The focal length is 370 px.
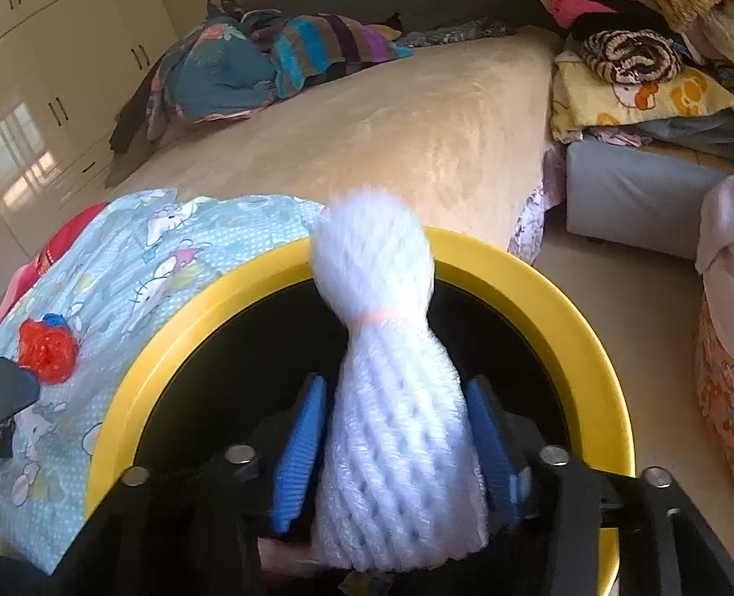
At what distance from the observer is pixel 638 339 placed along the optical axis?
0.539 m

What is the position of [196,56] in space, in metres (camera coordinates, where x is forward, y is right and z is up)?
(0.829, -0.527, 0.708)

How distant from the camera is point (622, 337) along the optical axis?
1.824ft

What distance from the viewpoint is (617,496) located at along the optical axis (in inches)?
2.44

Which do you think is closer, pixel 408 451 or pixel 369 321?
pixel 408 451

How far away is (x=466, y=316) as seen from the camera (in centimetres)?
17.9

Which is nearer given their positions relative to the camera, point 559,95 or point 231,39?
point 559,95

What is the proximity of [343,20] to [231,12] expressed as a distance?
3.578 ft

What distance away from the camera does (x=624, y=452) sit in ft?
0.281

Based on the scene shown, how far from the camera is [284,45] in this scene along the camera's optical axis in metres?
0.909

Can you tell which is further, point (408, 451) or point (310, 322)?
point (310, 322)

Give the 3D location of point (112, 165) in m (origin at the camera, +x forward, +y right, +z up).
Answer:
(1.366, -1.242, 0.623)

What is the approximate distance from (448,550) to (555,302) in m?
0.104

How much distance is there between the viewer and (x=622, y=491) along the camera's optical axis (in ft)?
0.206

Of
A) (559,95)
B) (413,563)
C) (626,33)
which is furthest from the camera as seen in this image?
(559,95)

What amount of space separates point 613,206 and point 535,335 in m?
0.691

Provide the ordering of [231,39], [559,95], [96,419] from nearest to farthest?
[96,419] → [559,95] → [231,39]

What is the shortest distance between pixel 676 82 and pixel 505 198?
1.468 ft

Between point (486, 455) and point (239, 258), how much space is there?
0.876ft

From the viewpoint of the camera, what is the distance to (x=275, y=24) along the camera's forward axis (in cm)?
112.8

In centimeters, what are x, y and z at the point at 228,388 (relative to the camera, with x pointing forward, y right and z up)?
(21.4, -8.8, -5.6)

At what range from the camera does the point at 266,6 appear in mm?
1440

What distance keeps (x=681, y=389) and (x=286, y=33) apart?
1365 mm
